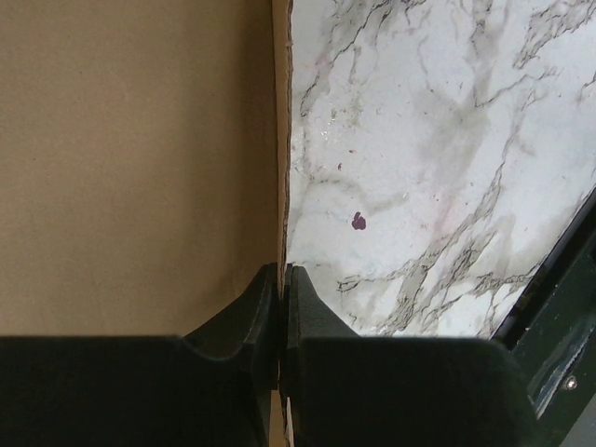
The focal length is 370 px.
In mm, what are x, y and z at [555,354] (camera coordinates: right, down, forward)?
(196, 97, 278)

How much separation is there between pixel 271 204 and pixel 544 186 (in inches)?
7.04

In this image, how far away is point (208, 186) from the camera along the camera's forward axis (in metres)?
0.152

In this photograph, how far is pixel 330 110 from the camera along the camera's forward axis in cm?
16.3

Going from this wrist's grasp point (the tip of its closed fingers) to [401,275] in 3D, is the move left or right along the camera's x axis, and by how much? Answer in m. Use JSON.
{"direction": "right", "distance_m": 0.063}

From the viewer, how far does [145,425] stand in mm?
31

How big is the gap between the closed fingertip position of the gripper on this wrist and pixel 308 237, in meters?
0.031

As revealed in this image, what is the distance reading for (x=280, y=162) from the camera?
159 mm

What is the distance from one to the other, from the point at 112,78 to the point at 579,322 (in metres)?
0.344

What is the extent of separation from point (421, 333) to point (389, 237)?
6.9cm

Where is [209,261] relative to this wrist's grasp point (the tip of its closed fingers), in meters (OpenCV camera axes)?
(-0.034, -0.004, 0.011)

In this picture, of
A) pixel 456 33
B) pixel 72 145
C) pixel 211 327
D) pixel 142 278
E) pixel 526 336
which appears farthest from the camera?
pixel 526 336

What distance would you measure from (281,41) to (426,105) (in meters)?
0.081

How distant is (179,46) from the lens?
135mm

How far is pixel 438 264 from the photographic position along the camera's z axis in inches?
8.29

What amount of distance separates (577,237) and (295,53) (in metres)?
0.235

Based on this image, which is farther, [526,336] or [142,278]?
[526,336]

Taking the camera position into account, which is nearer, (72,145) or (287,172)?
(72,145)

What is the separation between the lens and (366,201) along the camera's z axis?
0.182 metres

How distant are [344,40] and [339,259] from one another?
10.1 centimetres

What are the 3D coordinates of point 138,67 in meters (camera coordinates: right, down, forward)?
(-0.060, -0.059, 0.132)

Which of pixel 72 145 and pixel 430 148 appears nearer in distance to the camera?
pixel 72 145

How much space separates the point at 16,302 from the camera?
0.137 metres

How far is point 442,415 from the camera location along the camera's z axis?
30 millimetres

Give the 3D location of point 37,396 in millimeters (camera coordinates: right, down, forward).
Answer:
(-22, 14, 31)

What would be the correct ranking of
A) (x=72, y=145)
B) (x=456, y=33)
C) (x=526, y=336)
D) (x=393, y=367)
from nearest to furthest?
(x=393, y=367) < (x=72, y=145) < (x=456, y=33) < (x=526, y=336)

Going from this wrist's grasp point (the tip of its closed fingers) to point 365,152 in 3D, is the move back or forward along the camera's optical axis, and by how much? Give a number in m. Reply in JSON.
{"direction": "forward", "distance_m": 0.026}
